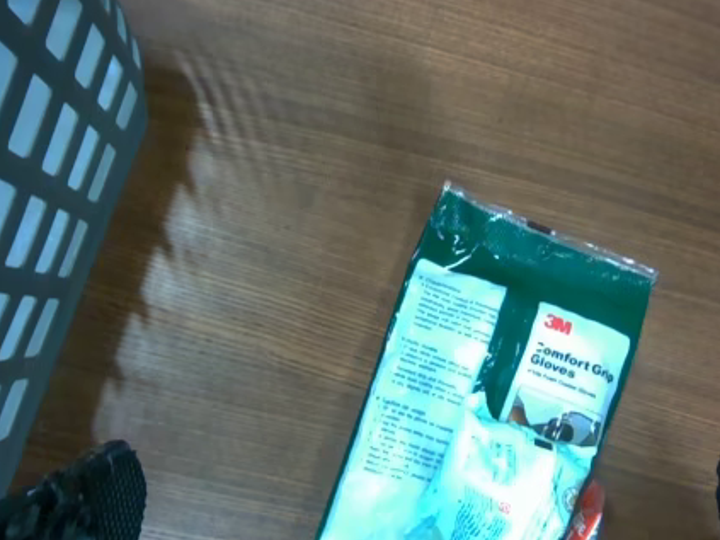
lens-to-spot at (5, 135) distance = 7.4 inches.
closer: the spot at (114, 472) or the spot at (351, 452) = The spot at (114, 472).
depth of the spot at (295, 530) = 11.6 inches.
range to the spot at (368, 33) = 13.1 inches.
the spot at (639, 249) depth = 12.4 inches.
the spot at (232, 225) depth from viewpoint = 12.5 inches.
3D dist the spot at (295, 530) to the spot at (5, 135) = 8.7 inches.
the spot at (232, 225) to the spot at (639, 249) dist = 9.3 inches.
